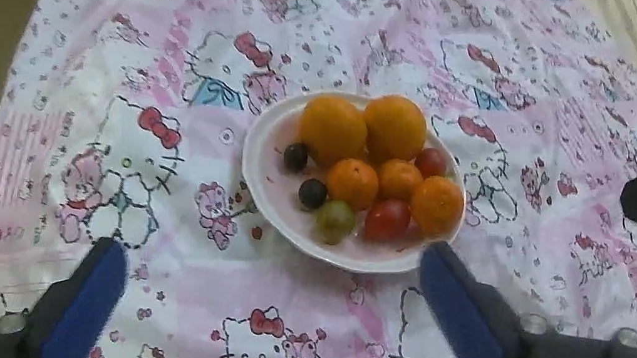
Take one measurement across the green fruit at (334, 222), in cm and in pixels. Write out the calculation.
Real size ≈ 3.0 cm
Edges: (320, 208), (347, 235)
Size in pixels = √((347 − 320)² + (235 − 208)²) = 38 px
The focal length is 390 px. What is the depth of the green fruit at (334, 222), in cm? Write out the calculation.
Depth = focal length × real size / size in pixels = 390 × 3.0 / 38 = 30.8 cm
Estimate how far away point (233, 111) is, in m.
0.35
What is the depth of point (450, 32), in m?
0.51
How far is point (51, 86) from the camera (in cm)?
35.7
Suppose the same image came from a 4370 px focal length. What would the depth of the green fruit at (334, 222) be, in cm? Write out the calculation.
Depth = focal length × real size / size in pixels = 4370 × 3.0 / 38 = 345.0 cm
